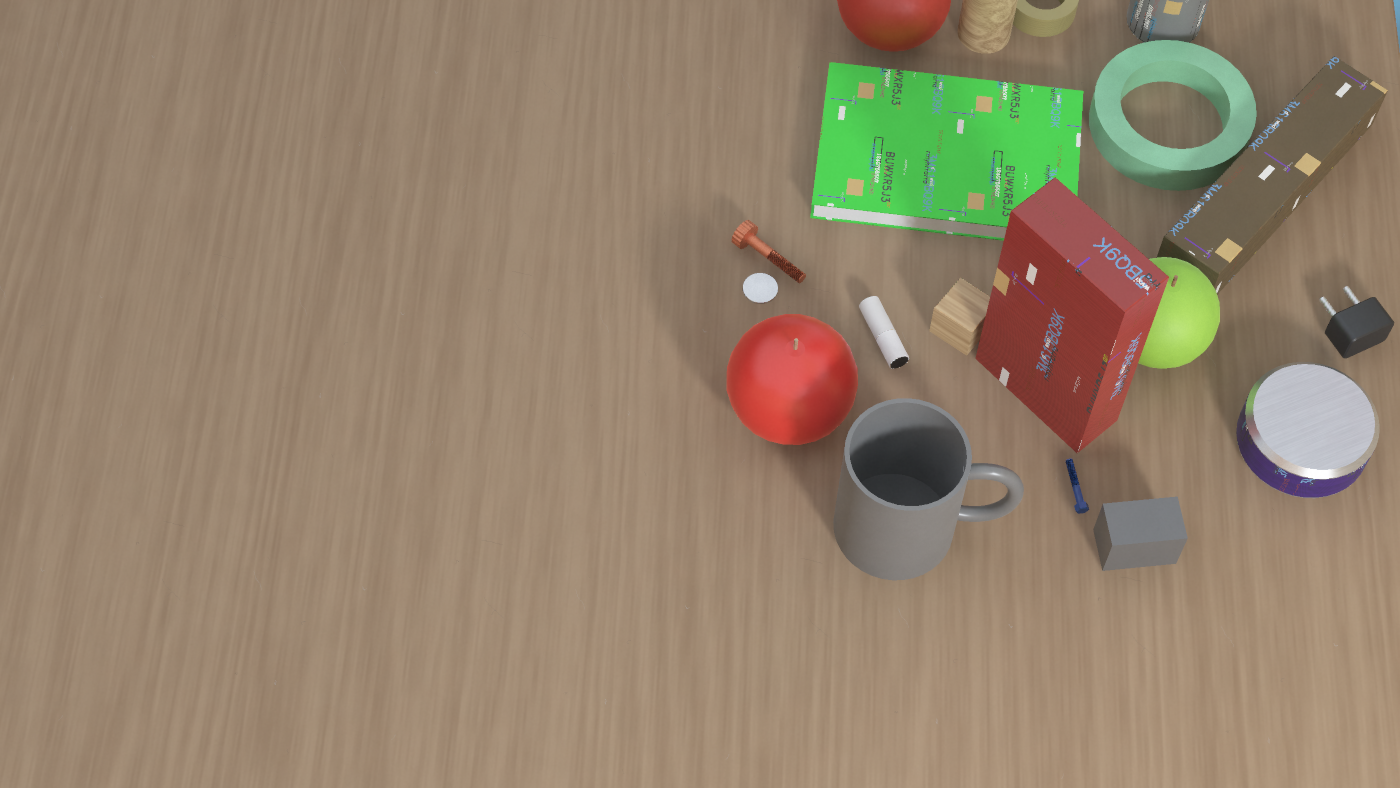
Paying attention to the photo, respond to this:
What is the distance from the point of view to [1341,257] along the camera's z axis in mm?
1571

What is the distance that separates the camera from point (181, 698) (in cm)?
139.8

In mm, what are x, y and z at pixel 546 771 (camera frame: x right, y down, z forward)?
(-91, 225, 1379)

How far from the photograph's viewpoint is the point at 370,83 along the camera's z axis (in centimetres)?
162.8

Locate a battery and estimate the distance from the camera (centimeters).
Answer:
(884, 332), 151.8 centimeters

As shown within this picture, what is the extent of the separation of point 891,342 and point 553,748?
1.147ft

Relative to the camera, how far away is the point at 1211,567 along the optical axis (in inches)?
57.24

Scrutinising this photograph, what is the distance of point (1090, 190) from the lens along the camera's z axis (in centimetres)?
159.4

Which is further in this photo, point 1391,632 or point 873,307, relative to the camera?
point 873,307

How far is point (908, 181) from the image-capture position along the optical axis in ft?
5.17

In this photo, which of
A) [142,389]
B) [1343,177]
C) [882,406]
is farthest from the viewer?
[1343,177]

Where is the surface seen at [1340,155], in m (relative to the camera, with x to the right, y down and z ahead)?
(0.442, -0.165, 1.600)

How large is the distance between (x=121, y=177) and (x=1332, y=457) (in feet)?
2.71

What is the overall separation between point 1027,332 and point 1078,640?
0.635ft

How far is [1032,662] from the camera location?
142.0 centimetres

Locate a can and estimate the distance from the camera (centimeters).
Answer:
(1307, 429), 146.4 centimeters

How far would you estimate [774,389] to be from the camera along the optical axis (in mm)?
1432

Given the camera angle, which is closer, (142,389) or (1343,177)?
(142,389)

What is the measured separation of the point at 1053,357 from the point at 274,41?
23.82 inches
